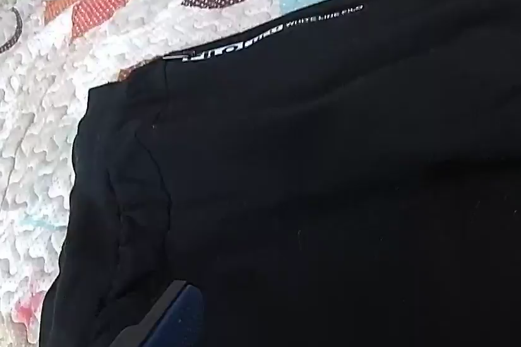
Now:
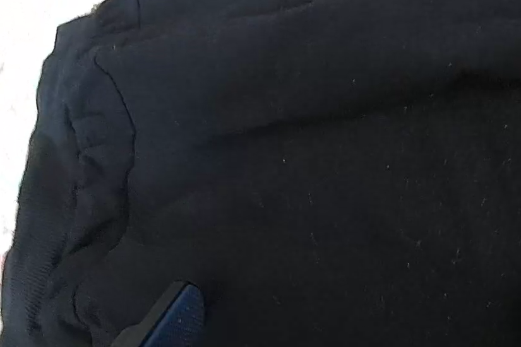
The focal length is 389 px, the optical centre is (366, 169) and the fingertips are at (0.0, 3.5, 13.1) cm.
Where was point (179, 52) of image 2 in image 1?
[209, 137]
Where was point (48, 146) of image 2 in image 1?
[91, 205]
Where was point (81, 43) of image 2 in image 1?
[116, 113]
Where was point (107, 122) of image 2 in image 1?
[145, 189]
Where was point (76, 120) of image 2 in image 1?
[117, 185]
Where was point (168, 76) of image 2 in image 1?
[200, 157]
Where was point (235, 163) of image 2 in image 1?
[258, 230]
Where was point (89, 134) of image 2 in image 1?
[130, 198]
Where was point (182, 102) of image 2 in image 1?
[213, 179]
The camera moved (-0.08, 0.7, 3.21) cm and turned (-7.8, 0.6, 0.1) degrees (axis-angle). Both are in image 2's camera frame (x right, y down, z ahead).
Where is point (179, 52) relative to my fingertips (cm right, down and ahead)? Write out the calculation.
Match in image 1: (209, 137)
Lens distortion: too large to triangulate
Estimated depth ≈ 13.6 cm
Right of the camera ≈ -7.4 cm
Down from the camera ≈ -4.7 cm
From the fingertips = (right, down, depth) - fingertips = (-7.4, -4.7, 13.6) - (0.0, 3.5, 13.1) = (-7.4, -8.2, 0.5) cm
Is that point where the fingertips would close? no
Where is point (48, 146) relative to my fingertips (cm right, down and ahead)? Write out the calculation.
Match in image 1: (91, 205)
Lens distortion: too large to triangulate
Estimated depth ≈ 13.8 cm
Right of the camera ≈ -15.1 cm
Down from the camera ≈ -1.1 cm
From the fingertips = (right, down, depth) - fingertips = (-15.1, -1.1, 13.8) - (0.0, 3.5, 13.1) = (-15.1, -4.6, 0.7) cm
Is that point where the fingertips would close? no
